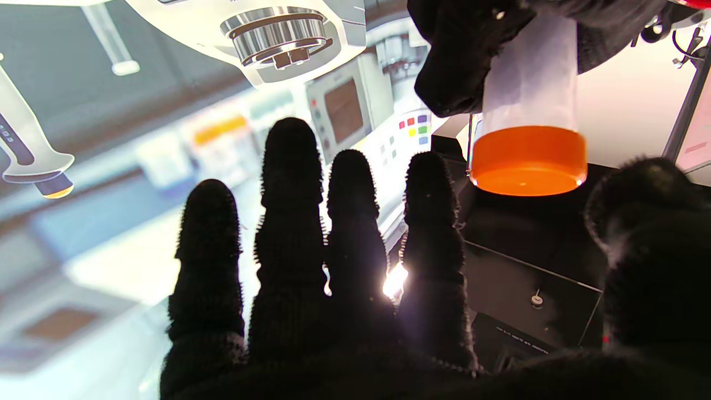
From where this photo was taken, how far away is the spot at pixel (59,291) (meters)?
0.471 meters
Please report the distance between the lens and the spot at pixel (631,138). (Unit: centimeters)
270.7 centimeters
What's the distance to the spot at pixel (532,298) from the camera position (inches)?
114.2 inches
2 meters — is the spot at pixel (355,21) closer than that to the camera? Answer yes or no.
Yes
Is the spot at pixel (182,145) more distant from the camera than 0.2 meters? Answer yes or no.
Yes
